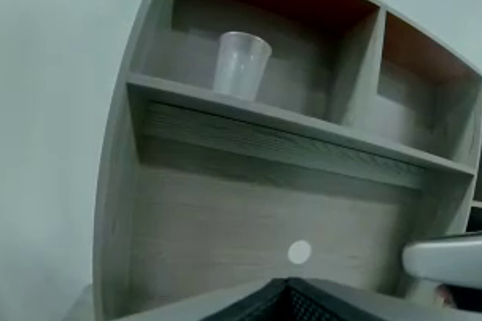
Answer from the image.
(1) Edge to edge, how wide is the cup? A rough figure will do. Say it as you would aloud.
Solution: six centimetres
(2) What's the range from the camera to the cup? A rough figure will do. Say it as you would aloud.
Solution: twenty-six centimetres
